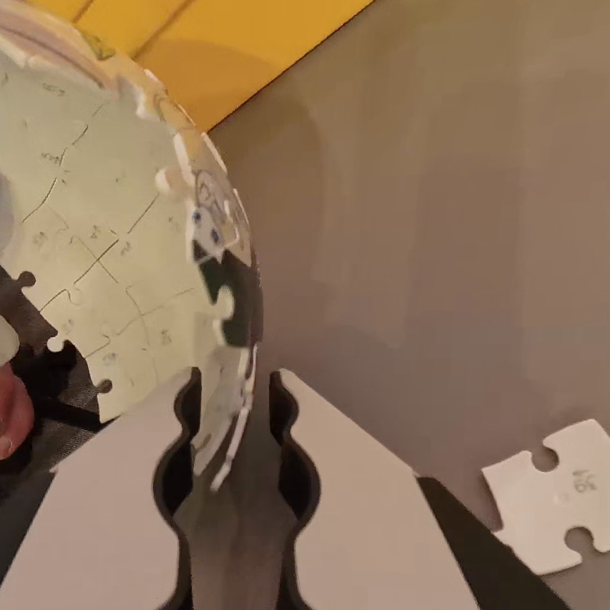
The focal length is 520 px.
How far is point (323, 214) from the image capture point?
0.681 ft

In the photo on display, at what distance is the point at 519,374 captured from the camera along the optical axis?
0.139 metres

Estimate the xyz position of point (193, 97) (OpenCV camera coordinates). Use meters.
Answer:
(-0.054, -0.091, 0.263)

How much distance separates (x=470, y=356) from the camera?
0.148 m

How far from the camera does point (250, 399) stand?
12.1 centimetres

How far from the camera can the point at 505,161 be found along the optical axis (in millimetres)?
171

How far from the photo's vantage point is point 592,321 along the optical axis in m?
0.135

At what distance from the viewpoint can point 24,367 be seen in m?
0.241

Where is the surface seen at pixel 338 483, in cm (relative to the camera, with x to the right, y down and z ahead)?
(0.6, 3.2, 8.9)

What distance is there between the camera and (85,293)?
18.0 cm

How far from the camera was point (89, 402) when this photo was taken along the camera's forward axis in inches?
9.59
